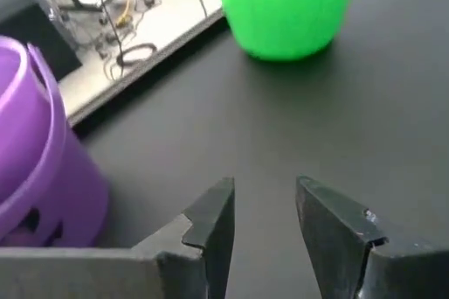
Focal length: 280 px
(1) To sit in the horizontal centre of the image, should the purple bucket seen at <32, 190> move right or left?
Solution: Right.
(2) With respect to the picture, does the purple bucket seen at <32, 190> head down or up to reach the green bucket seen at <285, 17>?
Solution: Up.
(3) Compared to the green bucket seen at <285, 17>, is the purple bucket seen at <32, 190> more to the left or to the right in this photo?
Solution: Left.
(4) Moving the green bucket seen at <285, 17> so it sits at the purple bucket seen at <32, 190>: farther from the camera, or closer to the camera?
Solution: Closer.
